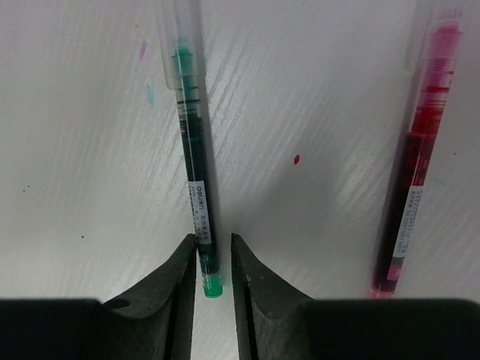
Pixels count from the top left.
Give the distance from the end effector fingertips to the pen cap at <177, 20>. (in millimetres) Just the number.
96
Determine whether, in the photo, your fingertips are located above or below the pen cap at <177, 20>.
below
